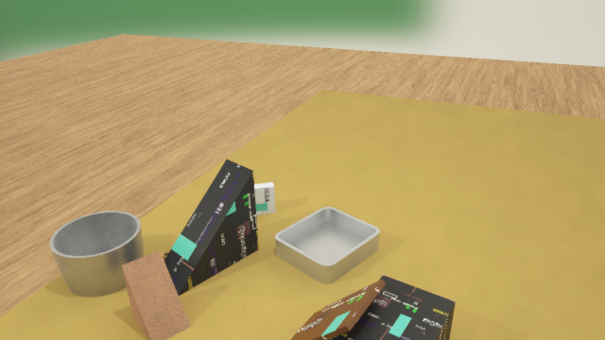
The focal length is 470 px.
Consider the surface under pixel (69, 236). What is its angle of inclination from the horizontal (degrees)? 88 degrees
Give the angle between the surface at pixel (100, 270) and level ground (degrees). 87 degrees
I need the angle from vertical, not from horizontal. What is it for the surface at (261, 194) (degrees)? 0 degrees
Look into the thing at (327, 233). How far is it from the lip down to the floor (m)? 0.022 m
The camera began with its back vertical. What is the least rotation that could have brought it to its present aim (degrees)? 26 degrees
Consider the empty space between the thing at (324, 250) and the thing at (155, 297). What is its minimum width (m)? 0.144 m
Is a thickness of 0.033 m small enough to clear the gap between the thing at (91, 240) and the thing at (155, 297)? Yes
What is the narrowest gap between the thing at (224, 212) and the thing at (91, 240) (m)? 0.018 m
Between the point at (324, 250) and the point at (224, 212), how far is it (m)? 0.142 m
